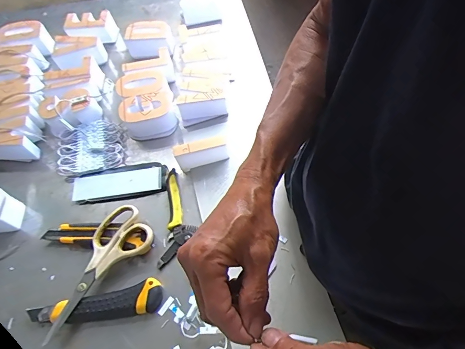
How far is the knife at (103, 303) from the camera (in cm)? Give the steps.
Edge pixels: (33, 321), (163, 288)
Real size across the line of sight ≈ 17.5 cm
Apparent size = sqrt((163 - 33)^2 + (321 - 288)^2) = 134 px
Focal length ≈ 340 px
Depth = focal length * real size / apparent size = 340 * 17.5 / 134 = 44.4 cm
